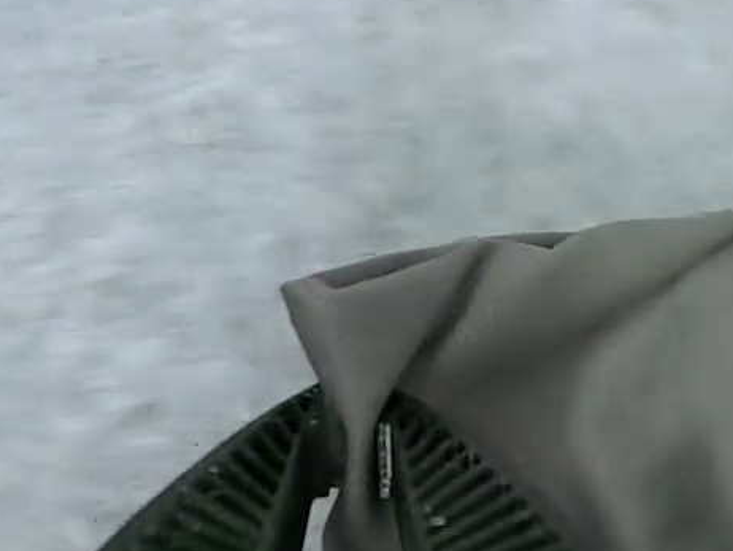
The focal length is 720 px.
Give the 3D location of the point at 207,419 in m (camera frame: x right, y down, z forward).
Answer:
(-0.054, 0.049, 0.244)

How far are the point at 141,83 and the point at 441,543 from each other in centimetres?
22.2

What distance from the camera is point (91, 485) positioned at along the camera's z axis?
23.1 centimetres

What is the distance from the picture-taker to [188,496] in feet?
0.316

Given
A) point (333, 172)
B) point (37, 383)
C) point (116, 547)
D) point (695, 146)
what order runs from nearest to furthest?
1. point (116, 547)
2. point (37, 383)
3. point (333, 172)
4. point (695, 146)

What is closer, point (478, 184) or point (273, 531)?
point (273, 531)

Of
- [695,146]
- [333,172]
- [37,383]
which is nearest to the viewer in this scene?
[37,383]

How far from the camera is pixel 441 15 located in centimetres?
30.5

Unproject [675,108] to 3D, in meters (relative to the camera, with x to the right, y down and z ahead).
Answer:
(0.140, -0.076, 0.327)

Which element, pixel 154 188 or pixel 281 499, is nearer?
pixel 281 499

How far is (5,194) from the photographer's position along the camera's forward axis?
0.244 m

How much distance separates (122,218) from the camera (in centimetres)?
25.2

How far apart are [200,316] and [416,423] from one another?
0.149 m

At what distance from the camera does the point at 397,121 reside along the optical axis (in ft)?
0.946

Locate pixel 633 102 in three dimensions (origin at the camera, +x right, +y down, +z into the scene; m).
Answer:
(0.119, -0.077, 0.321)

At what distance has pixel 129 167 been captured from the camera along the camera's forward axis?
0.842ft

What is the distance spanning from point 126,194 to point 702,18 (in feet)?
0.903

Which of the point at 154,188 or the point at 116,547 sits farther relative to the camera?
the point at 154,188

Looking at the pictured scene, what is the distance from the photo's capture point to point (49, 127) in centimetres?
25.3

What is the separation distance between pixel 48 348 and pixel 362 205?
0.120 m

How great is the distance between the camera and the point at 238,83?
274mm

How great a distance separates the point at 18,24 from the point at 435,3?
0.527ft

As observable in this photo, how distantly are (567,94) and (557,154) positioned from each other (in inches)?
1.16
